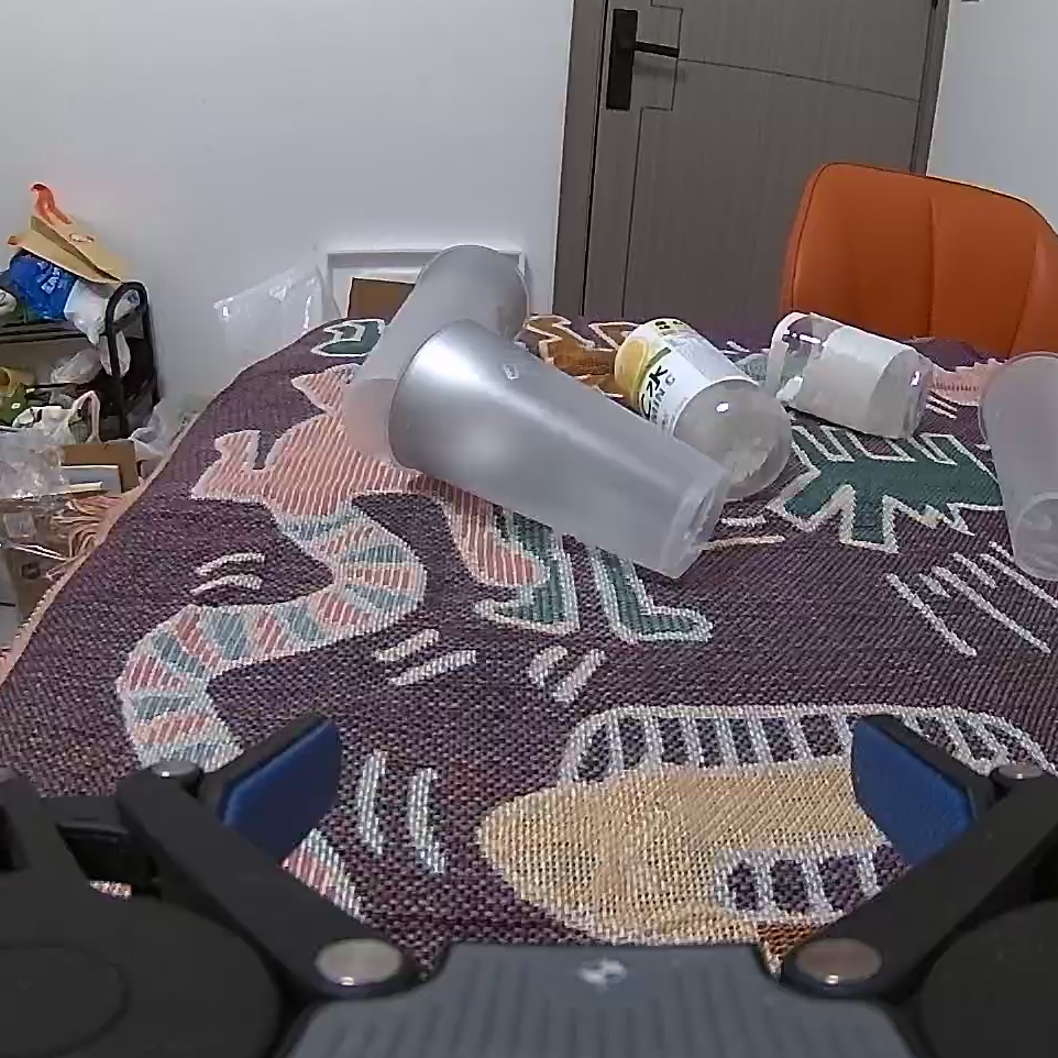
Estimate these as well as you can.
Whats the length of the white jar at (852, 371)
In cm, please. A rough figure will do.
In the real world, the longest dimension of the white jar at (852, 371) is about 11 centimeters.
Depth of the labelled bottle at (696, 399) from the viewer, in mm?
From where the picture was taken, the labelled bottle at (696, 399) is about 413 millimeters away.
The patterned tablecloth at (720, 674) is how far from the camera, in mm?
The camera sees the patterned tablecloth at (720, 674) at a depth of 305 millimeters.
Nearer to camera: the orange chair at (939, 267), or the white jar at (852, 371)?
Looking at the orange chair at (939, 267) and the white jar at (852, 371), the camera sits closer to the white jar.
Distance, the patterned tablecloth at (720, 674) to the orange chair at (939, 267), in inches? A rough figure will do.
Between the patterned tablecloth at (720, 674) and the orange chair at (939, 267), the distance is 35 inches.
